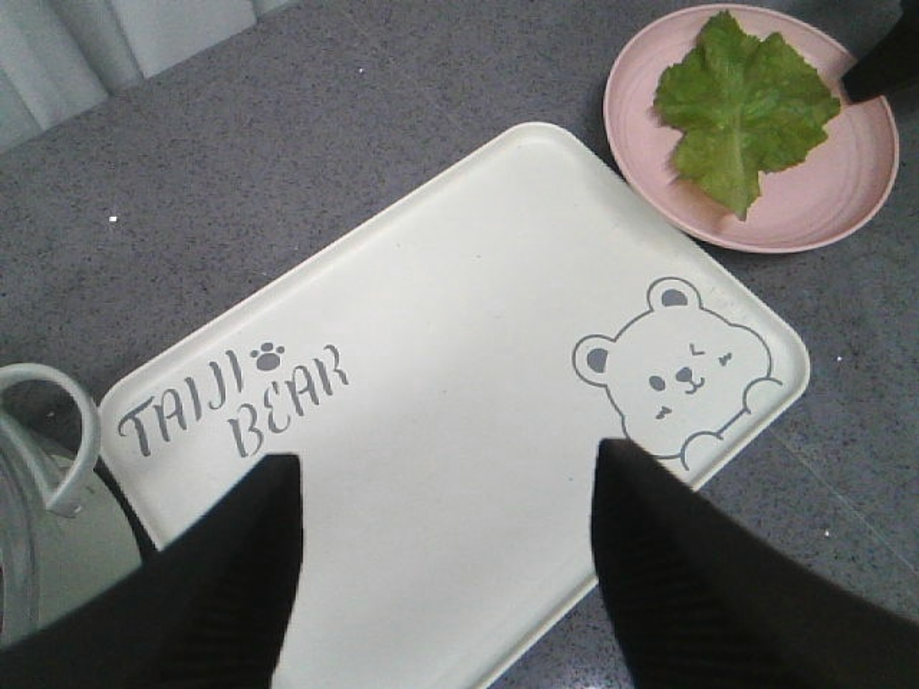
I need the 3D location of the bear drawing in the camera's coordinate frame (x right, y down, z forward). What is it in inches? (5.9, 1.5, 17.7)
